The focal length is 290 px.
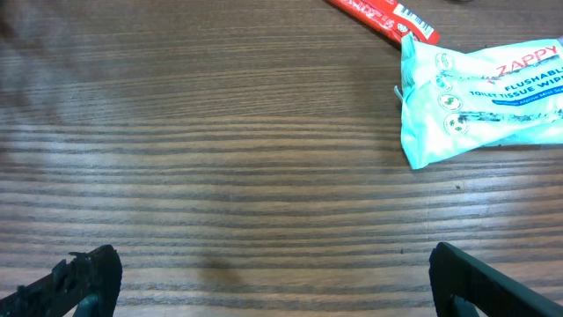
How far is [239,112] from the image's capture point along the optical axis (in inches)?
7.28

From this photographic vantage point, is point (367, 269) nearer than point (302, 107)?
Yes

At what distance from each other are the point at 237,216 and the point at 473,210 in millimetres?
151

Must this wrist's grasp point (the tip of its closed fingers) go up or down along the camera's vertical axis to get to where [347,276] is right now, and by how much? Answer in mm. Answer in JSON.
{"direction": "down", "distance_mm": 35}

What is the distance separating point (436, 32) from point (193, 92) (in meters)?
0.182

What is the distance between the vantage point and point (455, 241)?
6.95 inches

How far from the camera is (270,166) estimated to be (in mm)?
178

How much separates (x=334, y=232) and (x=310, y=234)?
0.048ft

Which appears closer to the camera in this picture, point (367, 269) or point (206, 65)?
point (367, 269)

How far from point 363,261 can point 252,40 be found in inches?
6.39

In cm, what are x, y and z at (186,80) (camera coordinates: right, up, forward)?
(-6.3, 5.2, 18.7)

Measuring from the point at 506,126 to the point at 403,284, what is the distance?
0.110 meters

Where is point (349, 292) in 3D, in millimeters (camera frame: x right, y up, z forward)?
(39, -76, 163)

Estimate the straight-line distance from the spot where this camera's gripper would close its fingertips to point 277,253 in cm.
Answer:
7.3

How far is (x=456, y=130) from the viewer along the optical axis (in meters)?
0.165

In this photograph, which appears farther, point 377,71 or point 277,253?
point 377,71

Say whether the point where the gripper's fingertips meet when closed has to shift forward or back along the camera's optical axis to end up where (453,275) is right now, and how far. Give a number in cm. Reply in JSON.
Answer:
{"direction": "back", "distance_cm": 1.8}

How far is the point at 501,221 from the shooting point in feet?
0.600

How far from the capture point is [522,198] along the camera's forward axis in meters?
0.188

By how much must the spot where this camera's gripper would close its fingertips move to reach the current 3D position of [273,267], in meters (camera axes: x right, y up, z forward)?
(-0.004, -0.028, 0.068)

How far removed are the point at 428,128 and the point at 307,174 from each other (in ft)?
0.253

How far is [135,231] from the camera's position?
0.527 feet

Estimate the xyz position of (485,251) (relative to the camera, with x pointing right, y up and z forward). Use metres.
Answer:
(0.127, -0.057, 0.177)

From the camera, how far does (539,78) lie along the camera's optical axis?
174 millimetres

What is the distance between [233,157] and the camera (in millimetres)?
177
